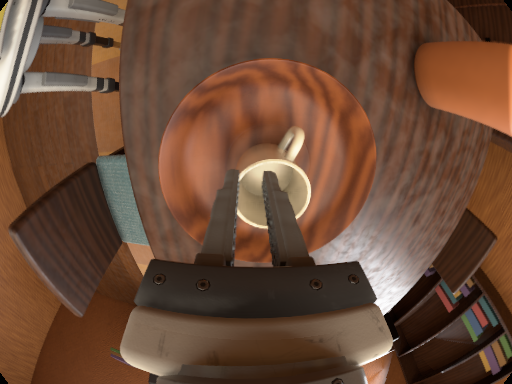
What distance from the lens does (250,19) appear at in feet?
0.568

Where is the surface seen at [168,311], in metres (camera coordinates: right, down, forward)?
(-0.026, 0.035, 0.043)

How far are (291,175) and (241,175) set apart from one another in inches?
4.12

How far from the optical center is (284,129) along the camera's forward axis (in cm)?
24.5

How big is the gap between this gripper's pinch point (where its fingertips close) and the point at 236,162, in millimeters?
105

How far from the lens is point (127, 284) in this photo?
67.02 inches

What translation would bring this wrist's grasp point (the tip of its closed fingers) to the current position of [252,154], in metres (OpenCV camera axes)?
(0.000, -0.032, 0.051)

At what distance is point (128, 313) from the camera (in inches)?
71.93

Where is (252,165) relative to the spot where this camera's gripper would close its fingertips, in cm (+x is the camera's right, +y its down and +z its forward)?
(0.1, -1.5, 2.1)

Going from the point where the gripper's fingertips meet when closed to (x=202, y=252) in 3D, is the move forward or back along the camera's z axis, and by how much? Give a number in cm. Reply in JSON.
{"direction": "back", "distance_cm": 9.0}

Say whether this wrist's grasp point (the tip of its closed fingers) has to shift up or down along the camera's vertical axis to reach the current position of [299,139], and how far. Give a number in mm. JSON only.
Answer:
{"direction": "up", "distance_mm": 43}

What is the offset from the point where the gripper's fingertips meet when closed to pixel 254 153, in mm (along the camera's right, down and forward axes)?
(3, -33, 51)

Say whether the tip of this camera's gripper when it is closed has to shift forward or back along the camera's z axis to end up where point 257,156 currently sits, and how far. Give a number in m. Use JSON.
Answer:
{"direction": "forward", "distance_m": 0.036}

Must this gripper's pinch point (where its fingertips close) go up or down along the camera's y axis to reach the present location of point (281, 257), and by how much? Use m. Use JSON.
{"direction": "down", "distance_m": 0.041}

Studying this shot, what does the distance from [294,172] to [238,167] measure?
0.083m

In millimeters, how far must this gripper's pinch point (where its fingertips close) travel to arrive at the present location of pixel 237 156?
103

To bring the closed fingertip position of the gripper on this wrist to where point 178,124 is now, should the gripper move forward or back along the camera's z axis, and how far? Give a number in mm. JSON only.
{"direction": "forward", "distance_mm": 23}

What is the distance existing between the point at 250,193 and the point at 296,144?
0.117 metres

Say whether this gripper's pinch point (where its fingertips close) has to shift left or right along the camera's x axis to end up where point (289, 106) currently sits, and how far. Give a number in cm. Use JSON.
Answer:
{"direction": "right", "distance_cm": 4.7}

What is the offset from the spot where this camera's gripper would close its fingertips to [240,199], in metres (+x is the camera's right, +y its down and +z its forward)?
(-0.015, 0.021, 0.071)
